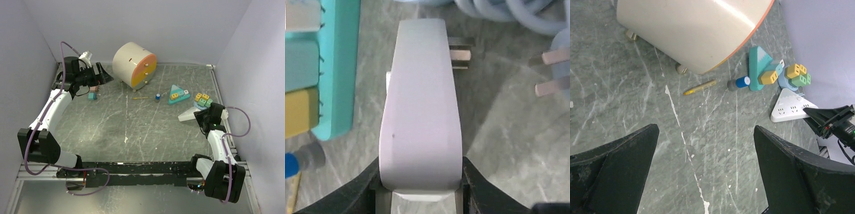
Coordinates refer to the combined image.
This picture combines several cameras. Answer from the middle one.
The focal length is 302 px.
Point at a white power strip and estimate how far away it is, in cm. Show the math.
Pixel: (421, 109)
Endpoints: (384, 106), (458, 112)
Apparent size = sqrt((458 - 384)^2 + (112 - 106)^2) = 74 px
Actual size: about 3.1 cm
Distance = focal length * actual size / apparent size = 302 * 3.1 / 74 = 12.7 cm
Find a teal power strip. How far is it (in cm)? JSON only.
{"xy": [333, 59], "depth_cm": 25.9}
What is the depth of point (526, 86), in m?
0.189
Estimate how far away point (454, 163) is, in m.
0.116
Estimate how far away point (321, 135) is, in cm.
29.2
